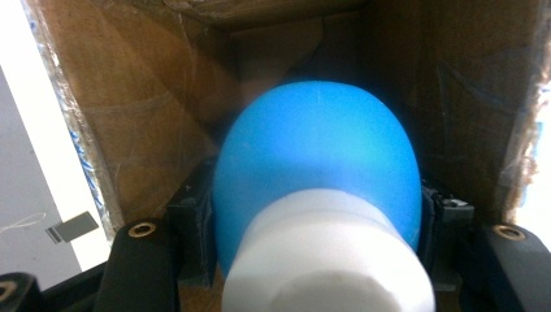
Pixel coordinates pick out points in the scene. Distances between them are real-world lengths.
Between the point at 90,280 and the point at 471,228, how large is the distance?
9.4 centimetres

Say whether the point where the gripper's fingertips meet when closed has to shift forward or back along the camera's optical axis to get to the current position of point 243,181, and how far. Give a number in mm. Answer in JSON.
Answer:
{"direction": "back", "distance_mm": 35}

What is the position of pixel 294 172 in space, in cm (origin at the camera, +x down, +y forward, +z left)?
(0.4, 7.2, -0.5)

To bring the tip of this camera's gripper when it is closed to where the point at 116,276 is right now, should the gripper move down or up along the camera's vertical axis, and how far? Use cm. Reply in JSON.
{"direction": "down", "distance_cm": 1.7}

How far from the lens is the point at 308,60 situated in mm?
209

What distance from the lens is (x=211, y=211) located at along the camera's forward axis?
3.27 inches

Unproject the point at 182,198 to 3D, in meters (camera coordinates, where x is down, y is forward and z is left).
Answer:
(0.012, 0.077, 0.025)

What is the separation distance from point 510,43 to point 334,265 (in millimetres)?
61

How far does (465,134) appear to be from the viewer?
8.1cm

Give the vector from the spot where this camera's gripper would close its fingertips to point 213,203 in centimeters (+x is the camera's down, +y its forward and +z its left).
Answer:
(0.8, -2.8, 2.9)

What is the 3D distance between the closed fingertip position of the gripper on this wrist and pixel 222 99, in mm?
77

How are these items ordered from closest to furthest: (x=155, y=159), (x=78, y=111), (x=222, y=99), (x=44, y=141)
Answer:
(x=78, y=111)
(x=155, y=159)
(x=222, y=99)
(x=44, y=141)

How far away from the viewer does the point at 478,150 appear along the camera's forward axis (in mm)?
76

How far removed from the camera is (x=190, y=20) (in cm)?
12.8

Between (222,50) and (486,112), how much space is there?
143 mm

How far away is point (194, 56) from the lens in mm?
129

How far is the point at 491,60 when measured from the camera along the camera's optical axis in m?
0.07

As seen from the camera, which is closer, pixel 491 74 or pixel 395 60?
pixel 491 74

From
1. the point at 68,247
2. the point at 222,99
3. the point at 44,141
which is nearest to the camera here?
the point at 222,99

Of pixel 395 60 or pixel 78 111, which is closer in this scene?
pixel 78 111

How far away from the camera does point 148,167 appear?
0.290ft

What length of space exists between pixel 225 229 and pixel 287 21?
16.6 cm

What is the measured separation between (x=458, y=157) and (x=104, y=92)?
4.07 inches

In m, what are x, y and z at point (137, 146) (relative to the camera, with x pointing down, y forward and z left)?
(-0.003, 0.083, 0.041)

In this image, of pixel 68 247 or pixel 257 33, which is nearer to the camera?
pixel 257 33

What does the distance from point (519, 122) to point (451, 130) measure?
2.8 centimetres

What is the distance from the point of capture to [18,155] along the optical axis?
26.5 centimetres
